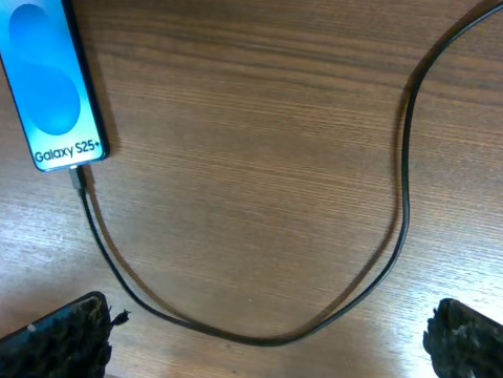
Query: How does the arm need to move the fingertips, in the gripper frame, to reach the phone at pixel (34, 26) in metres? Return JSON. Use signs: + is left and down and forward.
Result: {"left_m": 0.196, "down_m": -0.076, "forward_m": 0.229}
